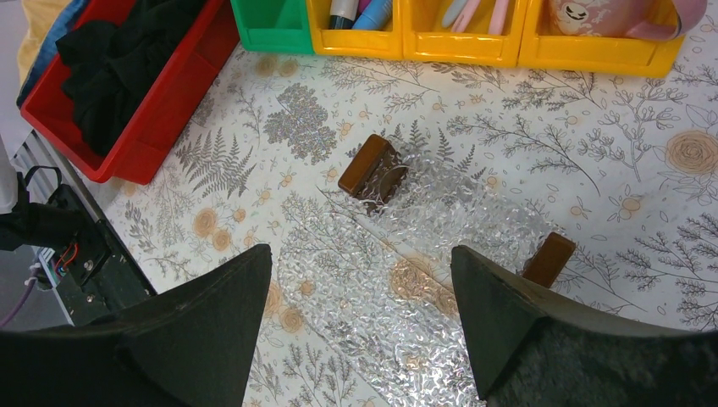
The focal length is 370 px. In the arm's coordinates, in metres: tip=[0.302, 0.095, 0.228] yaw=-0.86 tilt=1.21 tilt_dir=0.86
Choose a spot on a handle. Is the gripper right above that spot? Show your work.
Handle: at (669, 33)
Spot straight below the gripper: (450, 294)
Offset right in the image: about 0.196 m
Offset up in the image: about 0.190 m
Image right, in the arm's axes = (cos(yaw), sin(yaw)) = (cos(-0.86), sin(-0.86)) = (0.652, -0.758)
Image up, in the arm's axes = (-sin(yaw), cos(yaw)) = (0.758, 0.652)
Move = offset right * image right + offset up * image up = 0.196 * (0.652, -0.758) + 0.190 * (0.758, 0.652) = (0.272, -0.025) m
New position = tip + move = (0.302, 0.095) + (0.272, -0.025) = (0.574, 0.070) m
Distance to move = sqrt(0.272^2 + (-0.025)^2) = 0.273 m
Lined up (within 0.02 m)? 0.273 >= 0.02, so no
